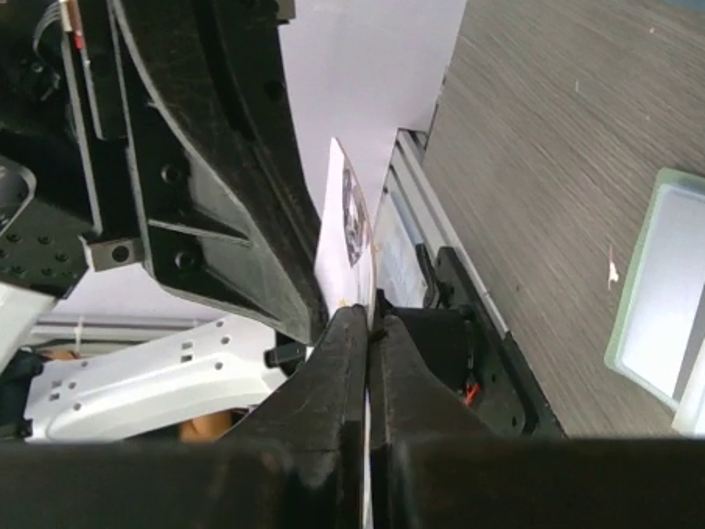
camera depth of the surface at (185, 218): 0.218 m.
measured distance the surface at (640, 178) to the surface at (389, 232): 0.402 m.
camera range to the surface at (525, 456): 0.034 m.
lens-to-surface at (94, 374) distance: 0.478 m.
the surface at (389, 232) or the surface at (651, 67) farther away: The surface at (389, 232).
